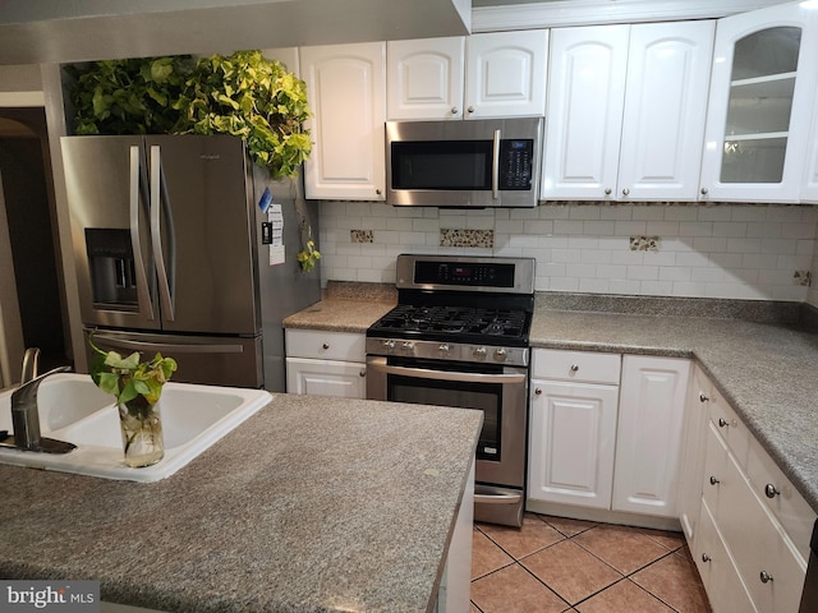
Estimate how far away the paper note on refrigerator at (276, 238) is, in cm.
256.2
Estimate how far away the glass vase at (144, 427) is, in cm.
110.4
